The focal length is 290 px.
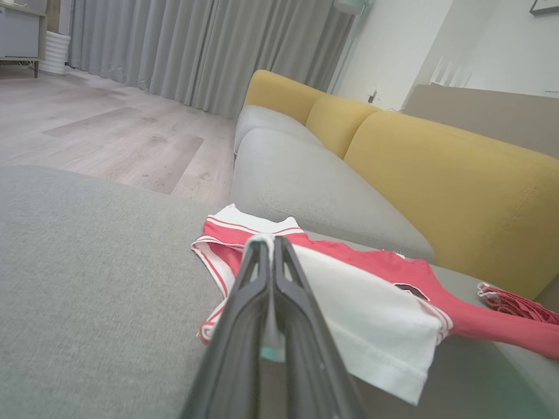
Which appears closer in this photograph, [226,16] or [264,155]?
[264,155]

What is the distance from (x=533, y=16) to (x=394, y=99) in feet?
2.614

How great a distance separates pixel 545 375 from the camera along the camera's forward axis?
368 mm

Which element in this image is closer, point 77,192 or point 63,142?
point 77,192

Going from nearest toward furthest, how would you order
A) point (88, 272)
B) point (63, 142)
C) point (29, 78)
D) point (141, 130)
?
point (88, 272)
point (63, 142)
point (141, 130)
point (29, 78)

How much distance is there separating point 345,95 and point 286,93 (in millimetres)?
641

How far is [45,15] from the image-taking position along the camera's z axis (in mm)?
2176

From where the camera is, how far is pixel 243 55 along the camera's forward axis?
343.1cm

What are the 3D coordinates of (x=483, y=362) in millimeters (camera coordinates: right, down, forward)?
(253, 190, 342)

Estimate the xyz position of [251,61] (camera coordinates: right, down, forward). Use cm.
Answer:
(-34.2, -178.2, 347.3)

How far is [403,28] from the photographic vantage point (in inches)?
86.41

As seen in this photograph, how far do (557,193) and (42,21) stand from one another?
10.869ft

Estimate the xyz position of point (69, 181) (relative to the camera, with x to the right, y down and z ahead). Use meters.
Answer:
(-0.316, -0.043, 0.412)

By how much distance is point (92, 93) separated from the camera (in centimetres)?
246.2

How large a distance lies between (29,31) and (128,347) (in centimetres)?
298.0

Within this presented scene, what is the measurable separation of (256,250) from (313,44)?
3941 millimetres

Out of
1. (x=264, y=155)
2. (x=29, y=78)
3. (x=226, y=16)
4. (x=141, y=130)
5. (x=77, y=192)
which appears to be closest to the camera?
(x=77, y=192)

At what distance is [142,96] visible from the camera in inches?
122.19

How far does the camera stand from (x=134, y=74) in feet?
11.143

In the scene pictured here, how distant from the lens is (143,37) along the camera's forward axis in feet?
10.656

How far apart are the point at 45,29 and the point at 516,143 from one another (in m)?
3.282

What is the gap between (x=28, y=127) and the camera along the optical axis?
1399 mm

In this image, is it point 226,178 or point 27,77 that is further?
point 27,77
